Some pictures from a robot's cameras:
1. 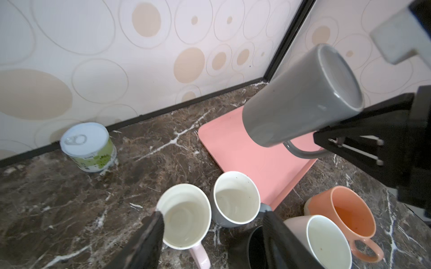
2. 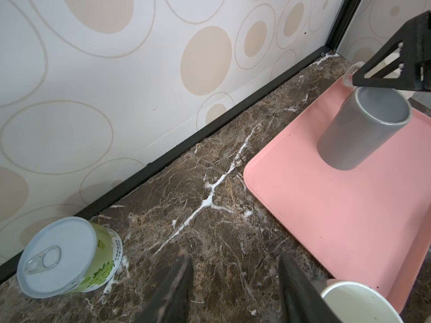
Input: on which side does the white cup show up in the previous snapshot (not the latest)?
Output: right
